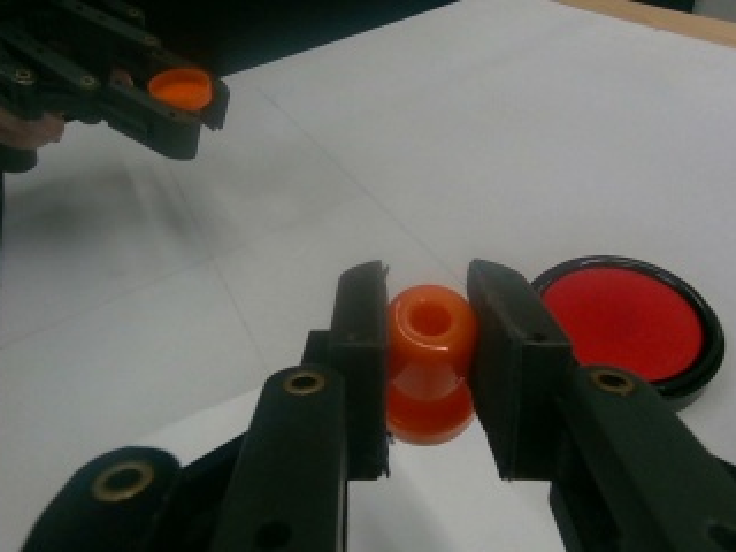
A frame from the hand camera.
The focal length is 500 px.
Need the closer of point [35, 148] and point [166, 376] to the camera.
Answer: point [166, 376]
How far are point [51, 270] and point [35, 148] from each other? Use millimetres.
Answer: 67 mm
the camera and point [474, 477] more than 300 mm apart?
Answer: nope
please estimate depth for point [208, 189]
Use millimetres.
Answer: 314 mm
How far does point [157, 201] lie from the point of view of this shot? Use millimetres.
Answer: 314 mm
